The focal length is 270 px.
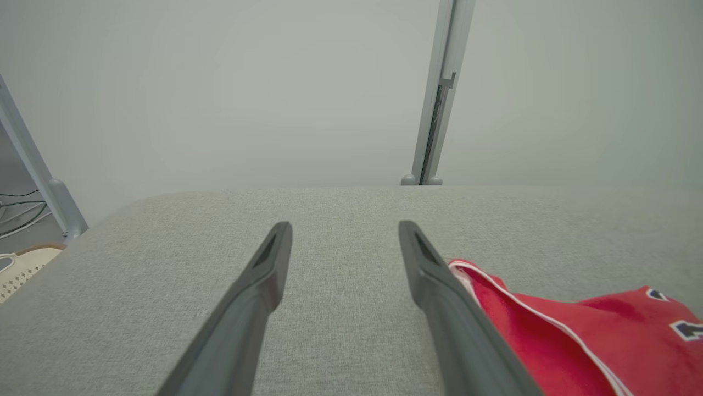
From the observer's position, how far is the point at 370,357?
0.595 feet

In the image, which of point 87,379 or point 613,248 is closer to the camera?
point 87,379

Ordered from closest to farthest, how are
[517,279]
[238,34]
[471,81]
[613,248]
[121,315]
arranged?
[121,315] → [517,279] → [613,248] → [238,34] → [471,81]

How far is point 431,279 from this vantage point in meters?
0.08

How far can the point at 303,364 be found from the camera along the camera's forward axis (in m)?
0.18

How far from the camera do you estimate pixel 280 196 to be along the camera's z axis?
1.264 feet

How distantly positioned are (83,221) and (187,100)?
50.7 centimetres

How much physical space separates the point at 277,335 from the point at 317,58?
0.59 meters

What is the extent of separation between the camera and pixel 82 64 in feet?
1.83

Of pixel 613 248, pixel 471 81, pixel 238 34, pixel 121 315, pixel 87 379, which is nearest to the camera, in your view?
pixel 87 379

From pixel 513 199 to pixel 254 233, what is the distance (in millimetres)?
357

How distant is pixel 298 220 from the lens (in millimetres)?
324

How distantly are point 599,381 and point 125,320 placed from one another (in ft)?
1.05

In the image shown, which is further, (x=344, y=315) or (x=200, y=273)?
(x=200, y=273)

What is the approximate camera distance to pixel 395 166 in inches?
29.53

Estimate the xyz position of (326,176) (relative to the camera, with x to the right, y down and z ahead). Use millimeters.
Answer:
(-72, -87, 748)

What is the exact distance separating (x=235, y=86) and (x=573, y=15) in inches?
30.64

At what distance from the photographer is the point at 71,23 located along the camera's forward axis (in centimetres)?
51.5

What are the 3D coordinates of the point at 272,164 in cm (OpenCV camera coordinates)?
(-21.3, -11.8, 71.7)

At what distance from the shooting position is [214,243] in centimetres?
28.4

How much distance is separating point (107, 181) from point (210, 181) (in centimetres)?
27.8

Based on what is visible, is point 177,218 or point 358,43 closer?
point 177,218

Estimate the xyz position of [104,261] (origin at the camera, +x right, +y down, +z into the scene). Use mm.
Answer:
(-255, 55, 266)
